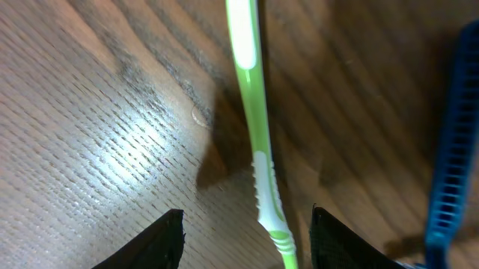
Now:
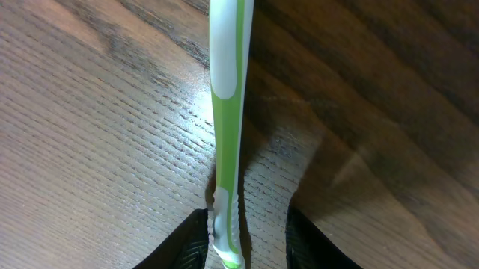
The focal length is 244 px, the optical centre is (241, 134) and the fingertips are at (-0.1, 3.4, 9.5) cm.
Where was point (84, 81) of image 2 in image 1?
[86, 89]
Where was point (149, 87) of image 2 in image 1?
[144, 108]
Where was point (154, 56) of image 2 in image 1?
[157, 87]
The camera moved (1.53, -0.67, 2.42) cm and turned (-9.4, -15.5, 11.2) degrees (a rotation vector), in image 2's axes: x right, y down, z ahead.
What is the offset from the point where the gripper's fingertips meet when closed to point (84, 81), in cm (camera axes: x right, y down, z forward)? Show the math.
Same point in image 1: (86, 89)
Lens distortion: small
With the camera's turn undone = (86, 89) rotated by (9.4, 15.5, -11.2) degrees = (155, 77)
Disparity in x = 155 - 84 = 71 px
Pixels from centre = 155 - 241 = -86 px
Depth = (focal length · move right - pixels from centre · move ahead) / disparity = (244 · 1.53 - (-86) · 2.42) / 71 = (373.32 - (-208.12)) / 71 = 581.44 / 71 = 8.2 cm
Right of the camera = (x - centre x) · depth / focal length = (84 - 241) · 8.2 / 244 = -5.3 cm
Down from the camera = (y - centre y) · depth / focal length = (81 - 134) · 8.2 / 244 = -1.8 cm
Offset = (right, down, depth) - fingertips = (-5.3, -1.8, 8.2) - (-0.1, 3.4, 9.5) = (-5.2, -5.2, -1.3) cm
Is that point where the fingertips would close? no
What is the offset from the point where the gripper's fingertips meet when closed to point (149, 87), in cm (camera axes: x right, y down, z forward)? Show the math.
Same point in image 1: (144, 108)
Lens distortion: small
With the camera's turn undone = (144, 108) rotated by (9.4, 15.5, -11.2) degrees = (206, 82)
Disparity in x = 206 - 149 = 57 px
Pixels from centre = 206 - 241 = -35 px
Depth = (focal length · move right - pixels from centre · move ahead) / disparity = (244 · 1.53 - (-35) · 2.42) / 57 = (373.32 - (-84.7)) / 57 = 458.02 / 57 = 8.0 cm
Right of the camera = (x - centre x) · depth / focal length = (149 - 241) · 8.0 / 244 = -3.0 cm
Down from the camera = (y - centre y) · depth / focal length = (87 - 134) · 8.0 / 244 = -1.5 cm
Offset = (right, down, depth) - fingertips = (-3.0, -1.5, 8.0) - (-0.1, 3.4, 9.5) = (-2.9, -4.9, -1.5) cm
Is that point where the fingertips would close? no
